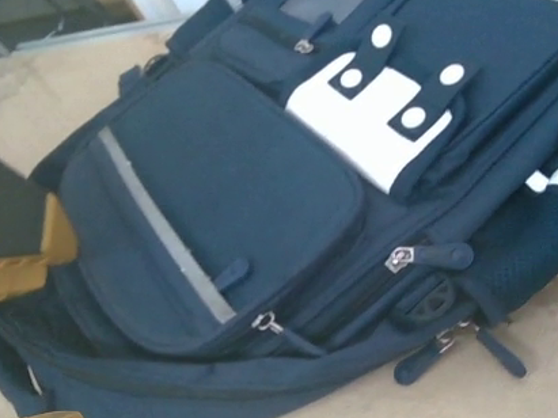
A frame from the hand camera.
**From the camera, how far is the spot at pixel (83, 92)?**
648 mm

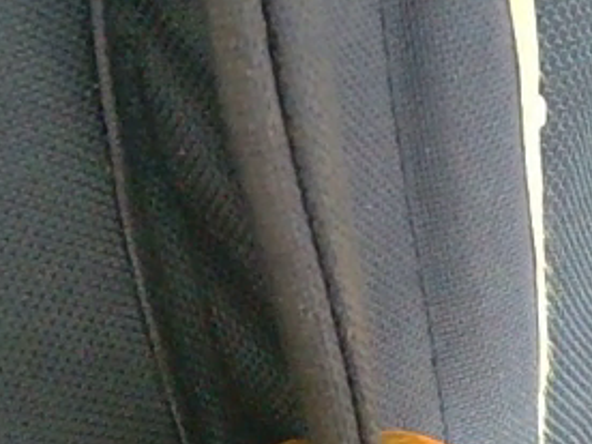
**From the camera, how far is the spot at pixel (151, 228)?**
88 mm

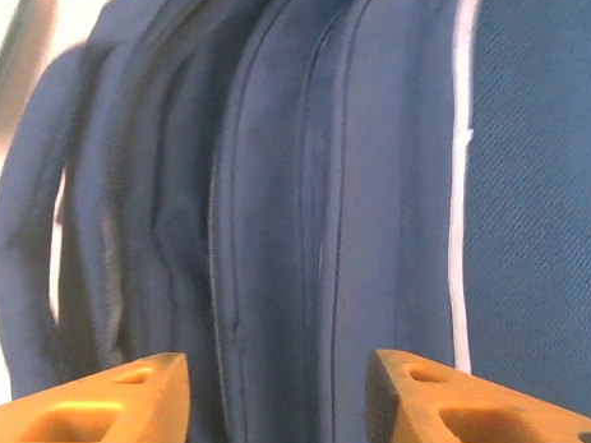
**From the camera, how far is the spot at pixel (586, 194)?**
199 mm

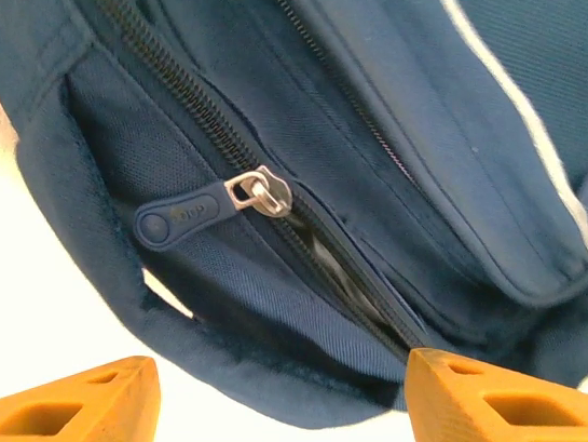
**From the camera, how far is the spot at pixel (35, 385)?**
161 mm

